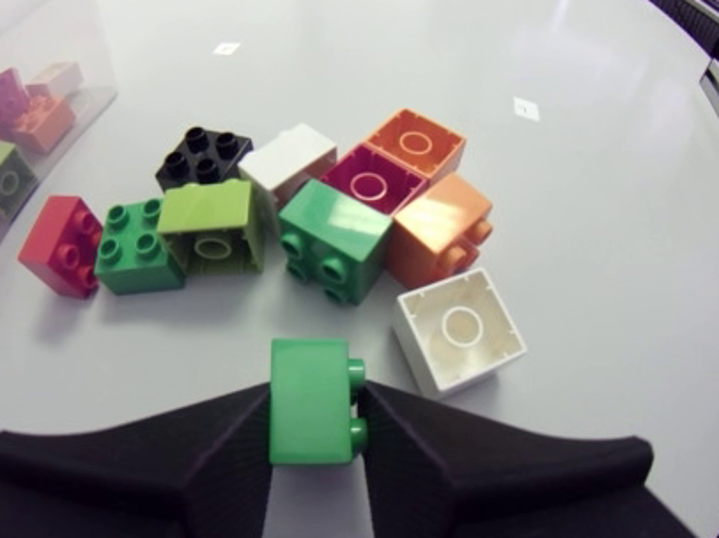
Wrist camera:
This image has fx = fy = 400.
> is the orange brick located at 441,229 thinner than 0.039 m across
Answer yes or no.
Yes
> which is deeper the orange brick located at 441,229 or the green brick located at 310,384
The orange brick
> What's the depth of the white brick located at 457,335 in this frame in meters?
0.12 m
